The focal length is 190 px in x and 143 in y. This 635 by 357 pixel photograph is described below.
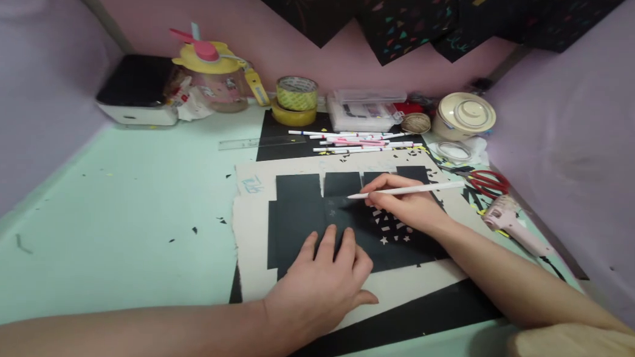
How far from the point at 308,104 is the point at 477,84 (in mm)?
419

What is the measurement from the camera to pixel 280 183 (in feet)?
1.068

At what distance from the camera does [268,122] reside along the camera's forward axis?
16.61 inches

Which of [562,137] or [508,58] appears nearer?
[562,137]

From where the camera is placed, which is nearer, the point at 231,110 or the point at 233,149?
the point at 233,149

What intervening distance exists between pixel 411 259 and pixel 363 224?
9.1cm

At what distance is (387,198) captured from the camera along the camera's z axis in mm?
225

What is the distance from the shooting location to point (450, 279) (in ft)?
0.875

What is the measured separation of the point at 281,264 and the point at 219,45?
450 millimetres

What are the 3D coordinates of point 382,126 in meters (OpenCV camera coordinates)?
(0.147, -0.159, 0.419)

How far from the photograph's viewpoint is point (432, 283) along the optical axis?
10.31 inches

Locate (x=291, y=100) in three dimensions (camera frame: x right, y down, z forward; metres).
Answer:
(-0.050, -0.200, 0.369)

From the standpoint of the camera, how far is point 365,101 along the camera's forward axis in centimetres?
41.1

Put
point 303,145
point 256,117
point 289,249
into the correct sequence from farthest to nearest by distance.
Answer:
point 256,117, point 303,145, point 289,249

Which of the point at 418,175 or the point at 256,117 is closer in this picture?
the point at 418,175

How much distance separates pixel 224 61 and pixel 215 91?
0.241ft

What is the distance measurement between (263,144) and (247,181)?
109 mm

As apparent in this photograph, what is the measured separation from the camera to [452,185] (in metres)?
0.202

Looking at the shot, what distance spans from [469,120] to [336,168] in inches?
12.85

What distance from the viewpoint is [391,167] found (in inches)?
14.69

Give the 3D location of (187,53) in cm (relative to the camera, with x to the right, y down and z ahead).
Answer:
(-20.5, -26.4, 32.1)

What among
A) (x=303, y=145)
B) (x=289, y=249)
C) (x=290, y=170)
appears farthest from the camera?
(x=303, y=145)

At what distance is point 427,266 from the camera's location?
0.273m
